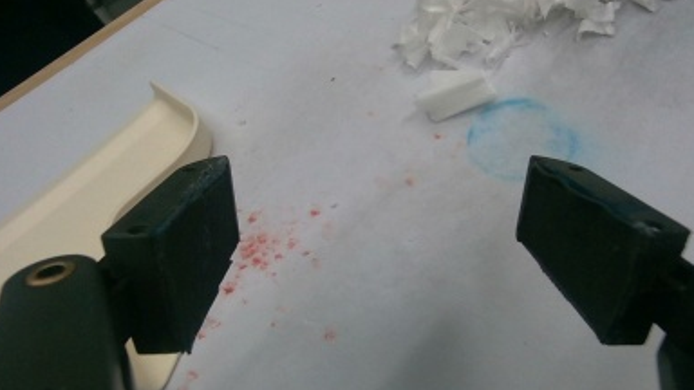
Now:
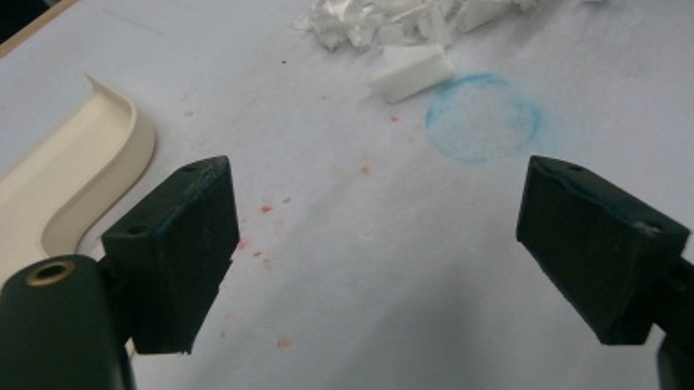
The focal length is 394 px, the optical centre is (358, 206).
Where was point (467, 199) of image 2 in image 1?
[505, 213]
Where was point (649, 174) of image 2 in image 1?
[682, 198]
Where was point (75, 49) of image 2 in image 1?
[136, 59]
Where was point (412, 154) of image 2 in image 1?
[454, 169]
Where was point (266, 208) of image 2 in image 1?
[315, 212]
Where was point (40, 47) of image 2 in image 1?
[105, 57]
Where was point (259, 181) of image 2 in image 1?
[308, 187]
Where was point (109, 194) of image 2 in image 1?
hidden
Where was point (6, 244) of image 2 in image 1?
[73, 232]
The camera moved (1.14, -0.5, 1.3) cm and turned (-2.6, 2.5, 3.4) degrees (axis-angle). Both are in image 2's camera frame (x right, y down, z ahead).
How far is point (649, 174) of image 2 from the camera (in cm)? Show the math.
In image 1: (682, 198)
Lens distortion: small
Corrected for the turn = (682, 198) rotated by (2.6, -2.5, -3.4) degrees = (654, 163)
Parallax in y = 163 - 174 = -11 px
Pixels from centre = 163 - 206 = -43 px
Depth = (focal length * move down - pixels from centre * move ahead) / parallax = (394 * (-0.5) - (-43) * 1.3) / (-11) = (-197 - (-55.9)) / (-11) = -141.1 / (-11) = 12.8 cm
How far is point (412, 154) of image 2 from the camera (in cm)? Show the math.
In image 1: (454, 169)
Lens distortion: small
Corrected for the turn = (454, 169) rotated by (2.6, -2.5, -3.4) degrees = (434, 146)
Parallax in x = 434 - 412 = 22 px
Pixels from centre = 434 - 358 = 76 px
Depth = (focal length * move right - pixels from centre * move ahead) / parallax = (394 * 1.14 - 76 * 1.3) / 22 = (449.16 - 98.8) / 22 = 350.36 / 22 = 15.9 cm
